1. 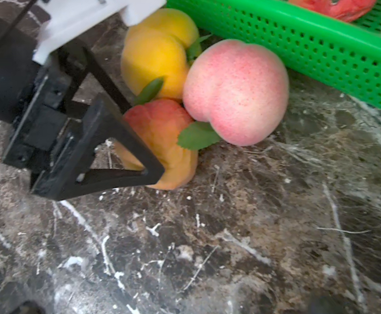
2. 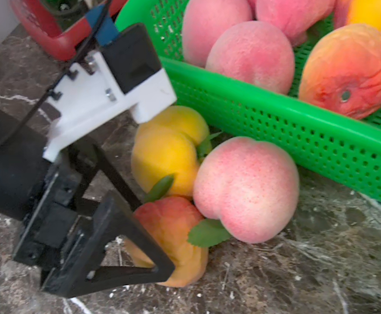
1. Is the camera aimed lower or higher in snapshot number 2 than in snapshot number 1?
higher
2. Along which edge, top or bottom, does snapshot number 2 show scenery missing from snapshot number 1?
top
